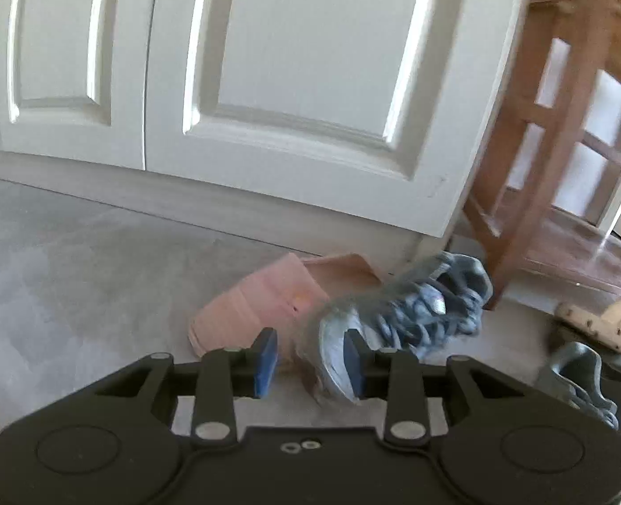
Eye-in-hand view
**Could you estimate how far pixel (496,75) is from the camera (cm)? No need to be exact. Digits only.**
25

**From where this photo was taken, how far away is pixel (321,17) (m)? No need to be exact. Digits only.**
0.24

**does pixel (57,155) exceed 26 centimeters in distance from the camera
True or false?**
true

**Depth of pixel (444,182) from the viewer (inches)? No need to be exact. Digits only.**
13

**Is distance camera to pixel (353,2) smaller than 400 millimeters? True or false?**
true

